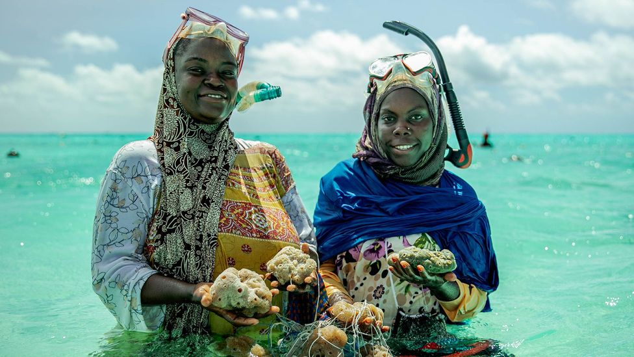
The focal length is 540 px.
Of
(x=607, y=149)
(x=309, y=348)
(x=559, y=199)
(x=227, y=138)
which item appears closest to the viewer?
(x=309, y=348)

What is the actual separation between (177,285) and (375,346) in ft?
3.16

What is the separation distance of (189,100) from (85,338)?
2.21 metres

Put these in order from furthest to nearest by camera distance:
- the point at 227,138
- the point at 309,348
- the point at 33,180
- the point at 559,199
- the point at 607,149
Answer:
the point at 607,149
the point at 33,180
the point at 559,199
the point at 227,138
the point at 309,348

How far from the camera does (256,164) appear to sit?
9.80 ft

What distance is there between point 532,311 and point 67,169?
73.5 feet

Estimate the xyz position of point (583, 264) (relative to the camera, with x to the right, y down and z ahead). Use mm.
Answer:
(3226, 1037, 6520)

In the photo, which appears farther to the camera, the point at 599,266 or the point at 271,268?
the point at 599,266

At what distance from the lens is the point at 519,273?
20.7 ft

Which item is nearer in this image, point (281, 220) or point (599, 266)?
point (281, 220)

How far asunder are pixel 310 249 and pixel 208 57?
117 cm

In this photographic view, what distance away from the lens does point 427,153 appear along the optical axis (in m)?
3.24

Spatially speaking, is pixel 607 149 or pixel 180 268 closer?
pixel 180 268

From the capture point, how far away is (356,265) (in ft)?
10.4

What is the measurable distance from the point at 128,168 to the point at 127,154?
0.07 m

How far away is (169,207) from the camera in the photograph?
2.61 meters

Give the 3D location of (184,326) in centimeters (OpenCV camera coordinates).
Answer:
(-66, 74, 270)

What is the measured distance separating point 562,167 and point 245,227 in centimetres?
2553

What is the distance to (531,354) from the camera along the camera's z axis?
3641 mm

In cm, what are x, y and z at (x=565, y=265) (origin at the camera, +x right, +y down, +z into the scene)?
(301, 106, 654)

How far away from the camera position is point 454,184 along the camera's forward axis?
3.36 m

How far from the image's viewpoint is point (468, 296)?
3.15 metres

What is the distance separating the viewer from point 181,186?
264cm
